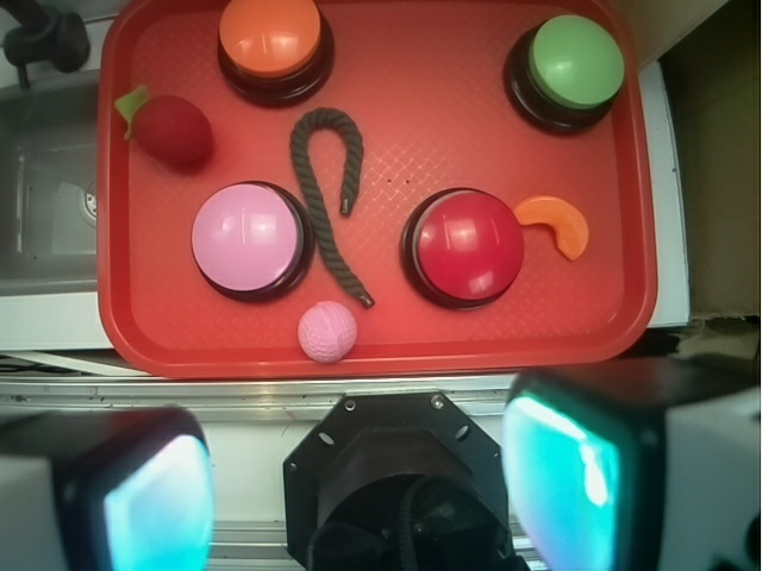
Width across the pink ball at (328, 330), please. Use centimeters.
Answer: 4.0 cm.
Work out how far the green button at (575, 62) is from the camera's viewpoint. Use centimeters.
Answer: 25.8 cm.
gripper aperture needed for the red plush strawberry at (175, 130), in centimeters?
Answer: 4.2 cm.
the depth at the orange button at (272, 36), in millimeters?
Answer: 254 mm.
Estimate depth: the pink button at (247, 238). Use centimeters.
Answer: 25.7 cm.
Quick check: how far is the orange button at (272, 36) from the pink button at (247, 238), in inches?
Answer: 5.4 in.
